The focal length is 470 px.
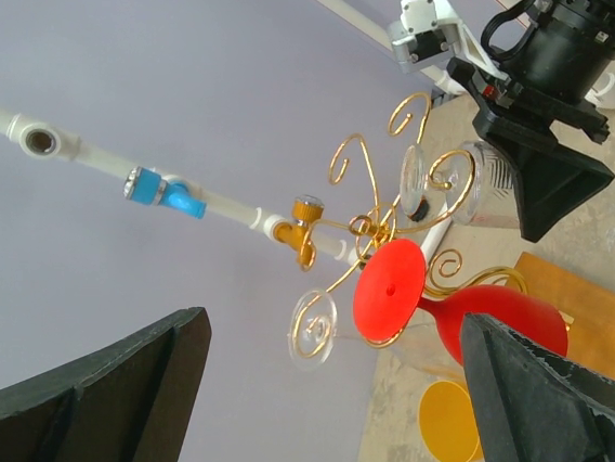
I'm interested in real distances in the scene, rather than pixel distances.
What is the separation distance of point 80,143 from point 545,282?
0.598 metres

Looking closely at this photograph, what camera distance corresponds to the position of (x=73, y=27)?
67.7cm

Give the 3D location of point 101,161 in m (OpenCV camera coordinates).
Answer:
(-0.243, -0.083, 0.582)

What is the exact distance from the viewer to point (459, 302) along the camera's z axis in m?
0.346

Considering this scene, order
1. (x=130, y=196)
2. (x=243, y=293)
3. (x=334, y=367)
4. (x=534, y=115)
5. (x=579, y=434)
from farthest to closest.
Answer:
(x=334, y=367) > (x=243, y=293) > (x=130, y=196) > (x=534, y=115) > (x=579, y=434)

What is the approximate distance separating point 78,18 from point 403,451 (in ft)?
2.588

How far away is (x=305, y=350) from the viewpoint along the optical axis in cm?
40.7

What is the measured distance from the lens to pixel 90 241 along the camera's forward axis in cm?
66.0

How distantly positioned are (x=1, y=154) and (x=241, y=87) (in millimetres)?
350

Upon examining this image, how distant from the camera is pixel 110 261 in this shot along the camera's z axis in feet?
2.198

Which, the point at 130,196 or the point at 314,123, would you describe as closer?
the point at 130,196

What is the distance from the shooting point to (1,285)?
24.06 inches

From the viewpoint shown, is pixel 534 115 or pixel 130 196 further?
pixel 130 196

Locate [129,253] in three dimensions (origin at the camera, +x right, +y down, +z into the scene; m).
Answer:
(-0.247, 0.032, 0.682)

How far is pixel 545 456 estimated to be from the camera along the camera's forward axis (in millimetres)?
78

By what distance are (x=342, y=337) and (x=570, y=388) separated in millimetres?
762

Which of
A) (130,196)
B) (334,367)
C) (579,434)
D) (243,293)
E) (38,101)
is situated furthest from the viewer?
(334,367)

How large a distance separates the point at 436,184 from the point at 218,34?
581 millimetres

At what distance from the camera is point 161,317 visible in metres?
0.691

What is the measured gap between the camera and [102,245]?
26.22 inches

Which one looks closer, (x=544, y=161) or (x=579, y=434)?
(x=579, y=434)

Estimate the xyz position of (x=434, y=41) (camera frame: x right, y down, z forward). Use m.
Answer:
(0.078, -0.115, 0.278)

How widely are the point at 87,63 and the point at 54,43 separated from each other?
0.139ft
